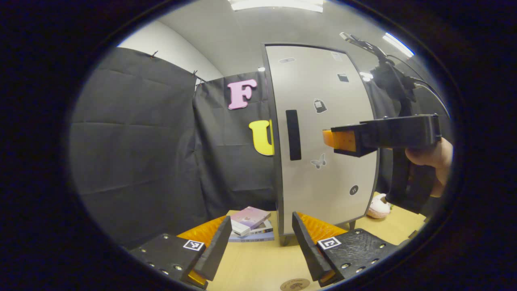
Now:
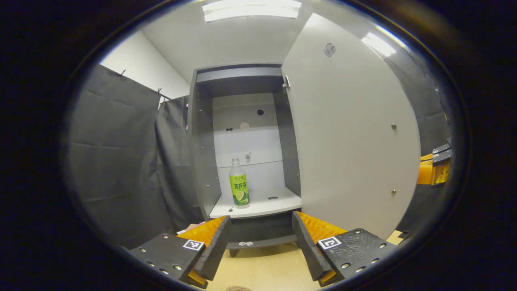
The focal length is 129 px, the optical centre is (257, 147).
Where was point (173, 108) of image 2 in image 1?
[212, 89]
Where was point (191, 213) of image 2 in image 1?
[230, 198]
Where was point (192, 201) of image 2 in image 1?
[234, 184]
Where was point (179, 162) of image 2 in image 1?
[221, 142]
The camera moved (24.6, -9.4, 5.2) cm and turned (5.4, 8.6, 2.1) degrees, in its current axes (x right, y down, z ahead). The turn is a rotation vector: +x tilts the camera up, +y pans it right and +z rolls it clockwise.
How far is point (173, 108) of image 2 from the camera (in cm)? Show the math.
Match in image 1: (212, 89)
Lens distortion: too large to triangulate
Depth by eye ~ 120.3 cm
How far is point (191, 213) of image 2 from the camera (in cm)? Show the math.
Match in image 1: (230, 198)
Lens distortion: too large to triangulate
Depth by eye ~ 103.1 cm
